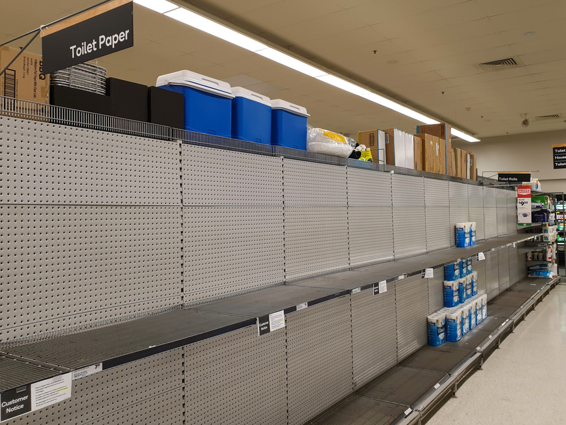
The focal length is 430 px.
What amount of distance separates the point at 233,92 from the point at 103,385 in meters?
1.67

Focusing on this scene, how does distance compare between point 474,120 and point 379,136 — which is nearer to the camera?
point 379,136

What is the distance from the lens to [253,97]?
103 inches

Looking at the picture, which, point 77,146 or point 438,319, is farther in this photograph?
point 438,319

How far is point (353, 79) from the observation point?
26.1ft

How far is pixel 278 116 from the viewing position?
2.84 m

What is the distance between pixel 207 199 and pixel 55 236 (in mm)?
825

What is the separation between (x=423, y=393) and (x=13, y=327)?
2.77 meters

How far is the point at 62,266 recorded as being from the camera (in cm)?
166

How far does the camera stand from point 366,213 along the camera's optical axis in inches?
148

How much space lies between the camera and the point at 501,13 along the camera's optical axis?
17.6ft

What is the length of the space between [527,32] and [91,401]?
265 inches

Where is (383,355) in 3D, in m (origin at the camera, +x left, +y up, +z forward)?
(-0.85, -1.22, 3.70)

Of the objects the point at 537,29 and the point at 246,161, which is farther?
the point at 537,29

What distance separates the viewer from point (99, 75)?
1917mm

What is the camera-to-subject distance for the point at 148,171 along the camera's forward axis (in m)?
2.01

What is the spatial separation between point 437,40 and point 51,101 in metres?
5.76

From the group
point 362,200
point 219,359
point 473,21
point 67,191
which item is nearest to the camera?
point 67,191

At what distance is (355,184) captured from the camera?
3627 mm

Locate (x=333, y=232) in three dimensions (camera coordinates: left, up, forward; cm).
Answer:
(-39, -15, 333)

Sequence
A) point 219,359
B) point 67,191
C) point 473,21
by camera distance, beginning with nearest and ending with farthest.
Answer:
point 67,191 < point 219,359 < point 473,21

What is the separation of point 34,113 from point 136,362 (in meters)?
1.09

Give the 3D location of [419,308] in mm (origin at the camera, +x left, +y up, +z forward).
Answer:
(-1389, -980, 4443)
